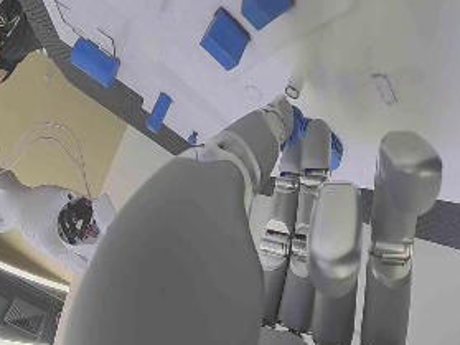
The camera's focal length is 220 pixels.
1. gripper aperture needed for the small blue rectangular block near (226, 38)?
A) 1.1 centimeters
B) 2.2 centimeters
B
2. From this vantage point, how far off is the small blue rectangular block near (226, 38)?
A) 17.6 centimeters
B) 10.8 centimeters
B
